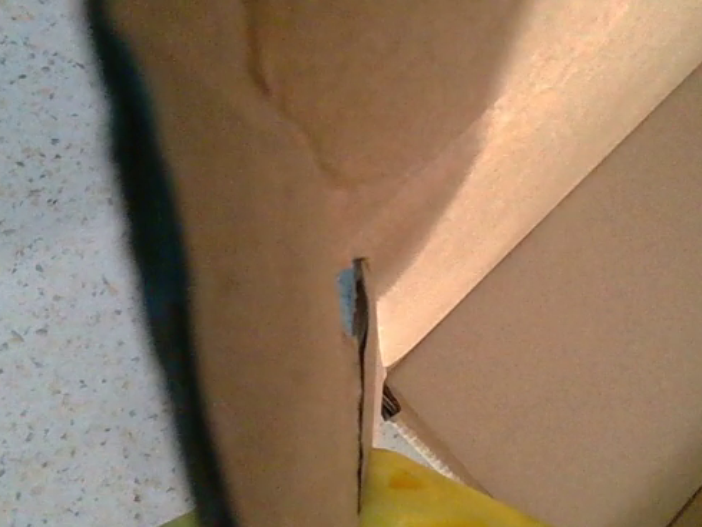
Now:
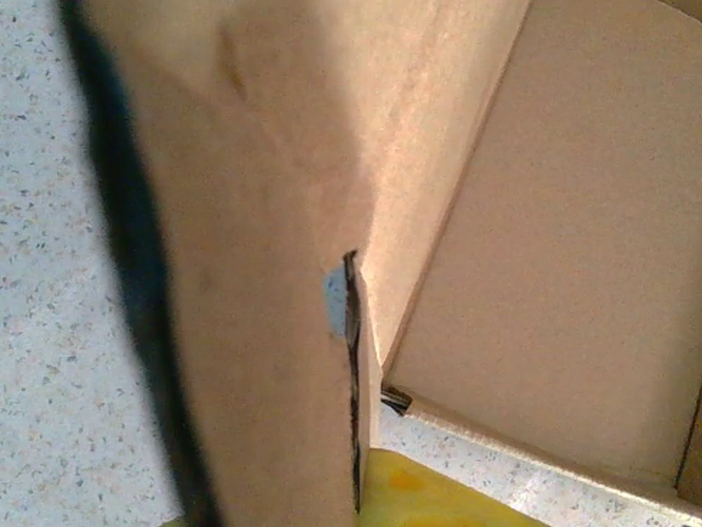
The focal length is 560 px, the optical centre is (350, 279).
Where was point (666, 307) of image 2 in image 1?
[654, 460]
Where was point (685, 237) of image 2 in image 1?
[686, 396]
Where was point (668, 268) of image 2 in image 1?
[664, 422]
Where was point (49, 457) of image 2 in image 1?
out of view
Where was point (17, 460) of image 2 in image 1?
out of view
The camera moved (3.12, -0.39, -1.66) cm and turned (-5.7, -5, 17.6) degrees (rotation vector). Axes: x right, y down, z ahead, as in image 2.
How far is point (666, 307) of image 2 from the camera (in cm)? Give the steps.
Match in image 1: (654, 460)
Lens distortion: small
With the camera's turn undone = (654, 460) rotated by (5.7, 5, -17.6) degrees = (748, 299)
Shift in x = 748 - 666 = 82 px
Pixels from centre = 748 - 350 = 398 px
Depth = (focal length × move right - pixels from centre × move ahead) / shift = (560 × 3.12 - 398 × (-1.66)) / 82 = (1747.2 - (-660.68)) / 82 = 2407.88 / 82 = 29.4 cm
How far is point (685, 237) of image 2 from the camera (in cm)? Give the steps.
Match in image 1: (686, 396)
Lens distortion: small
With the camera's turn undone = (686, 396) rotated by (5.7, 5, -17.6) degrees = (766, 225)
Shift in x = 766 - 685 = 81 px
Pixels from centre = 766 - 350 = 416 px
Depth = (focal length × move right - pixels from centre × move ahead) / shift = (560 × 3.12 - 416 × (-1.66)) / 81 = (1747.2 - (-690.56)) / 81 = 2437.76 / 81 = 30.1 cm
